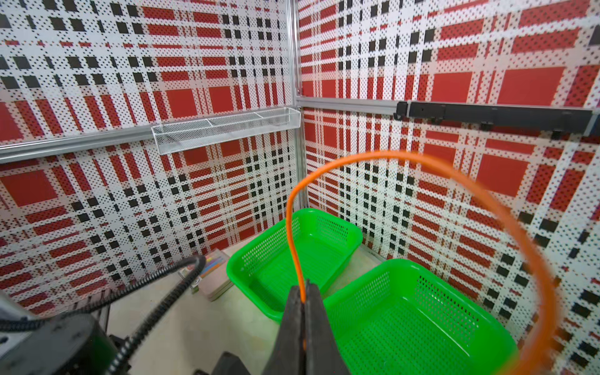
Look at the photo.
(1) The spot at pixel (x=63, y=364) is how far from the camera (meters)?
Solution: 0.153 m
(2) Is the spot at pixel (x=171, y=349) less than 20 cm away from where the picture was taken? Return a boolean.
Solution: False
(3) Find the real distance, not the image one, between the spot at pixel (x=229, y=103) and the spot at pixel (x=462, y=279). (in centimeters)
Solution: 83.0 cm
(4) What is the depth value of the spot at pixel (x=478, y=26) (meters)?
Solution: 0.368 m
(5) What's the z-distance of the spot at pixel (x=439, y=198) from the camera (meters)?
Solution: 0.524 m
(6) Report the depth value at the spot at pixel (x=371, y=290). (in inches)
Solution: 20.5 in
